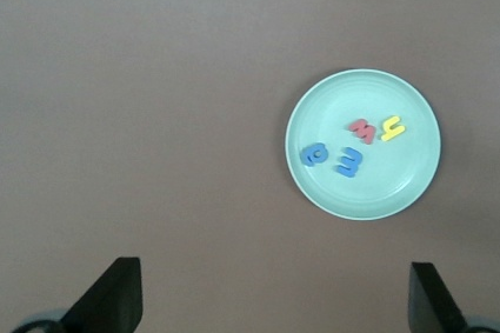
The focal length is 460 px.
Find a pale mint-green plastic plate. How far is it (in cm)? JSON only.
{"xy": [397, 171], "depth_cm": 61.0}
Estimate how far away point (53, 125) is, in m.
0.651
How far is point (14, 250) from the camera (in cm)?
67.8
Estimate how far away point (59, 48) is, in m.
0.637
